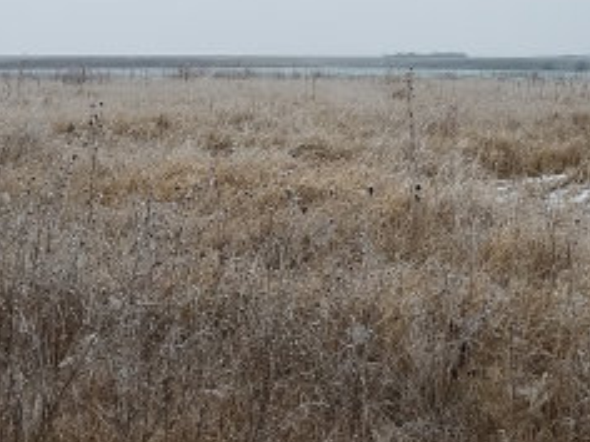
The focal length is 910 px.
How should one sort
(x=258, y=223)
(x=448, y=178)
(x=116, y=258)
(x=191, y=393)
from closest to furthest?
1. (x=191, y=393)
2. (x=116, y=258)
3. (x=258, y=223)
4. (x=448, y=178)

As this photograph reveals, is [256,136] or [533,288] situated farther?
[256,136]

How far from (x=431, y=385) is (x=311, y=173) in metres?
5.19

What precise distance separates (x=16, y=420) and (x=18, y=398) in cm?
8

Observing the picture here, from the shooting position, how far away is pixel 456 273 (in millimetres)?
5157

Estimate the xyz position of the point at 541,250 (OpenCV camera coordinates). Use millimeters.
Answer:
(1522, 182, 5788)

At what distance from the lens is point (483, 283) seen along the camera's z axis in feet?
16.4

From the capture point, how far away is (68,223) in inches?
236

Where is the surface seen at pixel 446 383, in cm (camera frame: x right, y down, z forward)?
(59, 63, 365)

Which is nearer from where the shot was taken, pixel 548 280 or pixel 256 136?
pixel 548 280

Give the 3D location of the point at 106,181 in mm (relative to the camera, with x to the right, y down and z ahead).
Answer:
(-1709, -362, 8172)

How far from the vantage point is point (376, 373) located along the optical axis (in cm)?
371

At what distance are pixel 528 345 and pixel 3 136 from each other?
8029mm

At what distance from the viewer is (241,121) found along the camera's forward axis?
13.6 meters

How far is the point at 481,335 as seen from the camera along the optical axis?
4224 millimetres

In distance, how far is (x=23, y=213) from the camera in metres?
5.25

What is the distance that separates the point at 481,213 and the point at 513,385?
10.6 ft

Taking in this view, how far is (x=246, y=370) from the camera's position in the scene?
11.6 feet

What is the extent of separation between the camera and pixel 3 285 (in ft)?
13.9

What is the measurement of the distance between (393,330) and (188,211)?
3.12 metres

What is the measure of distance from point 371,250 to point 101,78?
28.2 meters

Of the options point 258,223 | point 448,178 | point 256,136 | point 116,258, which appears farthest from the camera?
point 256,136

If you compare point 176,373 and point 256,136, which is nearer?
point 176,373
